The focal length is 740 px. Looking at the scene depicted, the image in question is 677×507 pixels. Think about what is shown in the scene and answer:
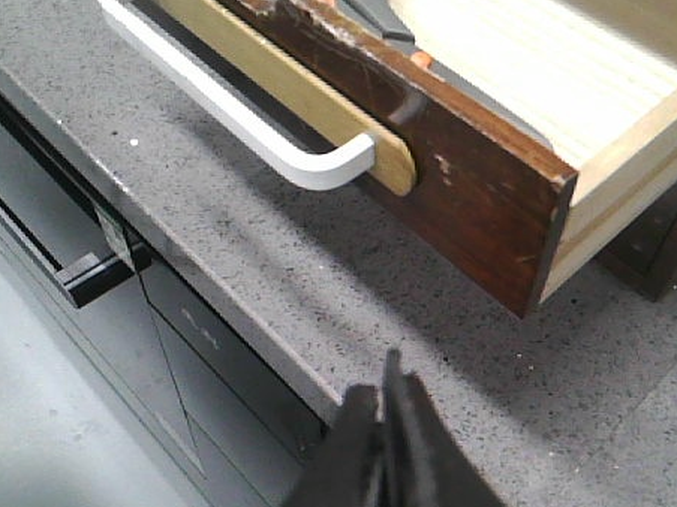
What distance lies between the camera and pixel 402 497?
8.4cm

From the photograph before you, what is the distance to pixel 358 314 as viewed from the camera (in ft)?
1.354

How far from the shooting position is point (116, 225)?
57.7 cm

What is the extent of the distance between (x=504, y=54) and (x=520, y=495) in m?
0.211

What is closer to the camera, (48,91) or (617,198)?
(617,198)

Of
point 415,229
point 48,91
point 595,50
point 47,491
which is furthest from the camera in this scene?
point 47,491

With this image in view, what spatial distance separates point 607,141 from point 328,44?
0.133 metres

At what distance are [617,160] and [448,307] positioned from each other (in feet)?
0.605

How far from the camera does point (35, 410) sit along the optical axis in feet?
4.397

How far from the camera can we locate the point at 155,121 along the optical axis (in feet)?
1.666

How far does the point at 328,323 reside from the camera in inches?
16.11

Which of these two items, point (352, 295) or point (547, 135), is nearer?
point (547, 135)

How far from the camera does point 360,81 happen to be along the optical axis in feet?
0.879

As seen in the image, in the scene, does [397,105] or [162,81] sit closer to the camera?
[397,105]

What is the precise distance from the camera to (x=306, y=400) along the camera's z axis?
41.5cm

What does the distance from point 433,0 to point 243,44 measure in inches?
4.79

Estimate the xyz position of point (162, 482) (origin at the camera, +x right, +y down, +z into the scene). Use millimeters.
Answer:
(-291, 380, 1256)

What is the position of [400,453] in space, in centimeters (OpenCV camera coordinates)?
(0.8, 2.4, 9.0)

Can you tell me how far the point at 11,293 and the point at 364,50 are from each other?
55.29 inches

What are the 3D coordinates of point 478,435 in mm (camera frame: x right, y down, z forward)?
(70, 91, 367)

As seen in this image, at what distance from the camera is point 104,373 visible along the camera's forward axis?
135.9 centimetres

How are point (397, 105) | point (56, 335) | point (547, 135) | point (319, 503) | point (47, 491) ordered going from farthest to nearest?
1. point (56, 335)
2. point (47, 491)
3. point (547, 135)
4. point (397, 105)
5. point (319, 503)

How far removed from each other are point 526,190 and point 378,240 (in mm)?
223
